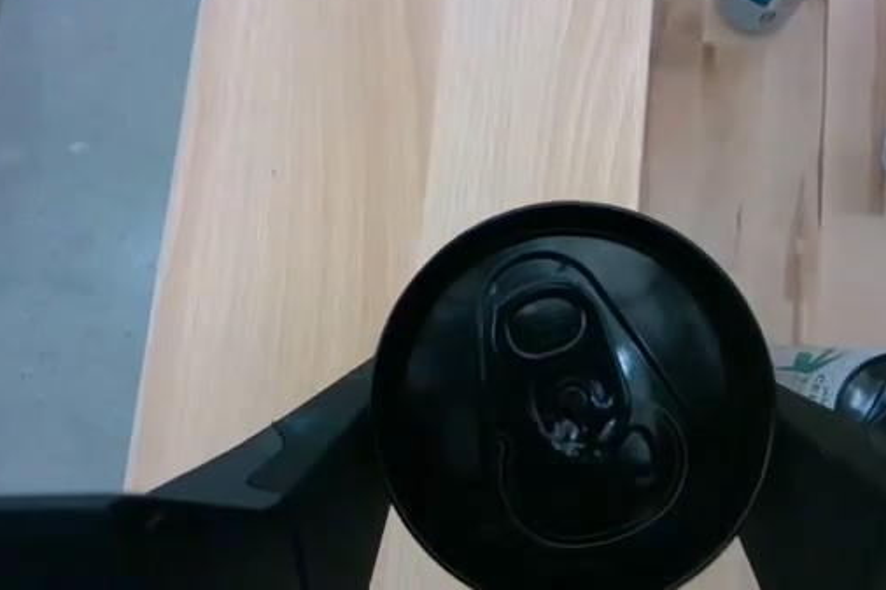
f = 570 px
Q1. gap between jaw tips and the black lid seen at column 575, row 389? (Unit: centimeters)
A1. Around 2.7 centimeters, I'd say.

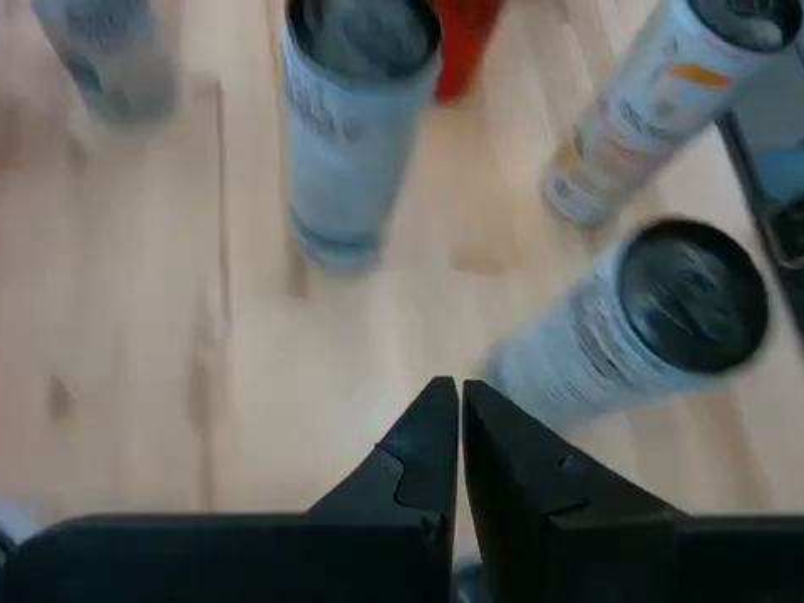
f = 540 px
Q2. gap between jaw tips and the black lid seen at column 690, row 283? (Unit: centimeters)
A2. Around 10.7 centimeters, I'd say.

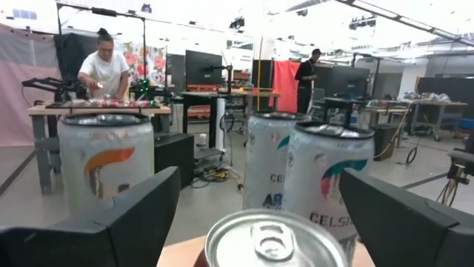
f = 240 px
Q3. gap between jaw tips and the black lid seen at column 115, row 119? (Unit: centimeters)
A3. Around 10.7 centimeters, I'd say.

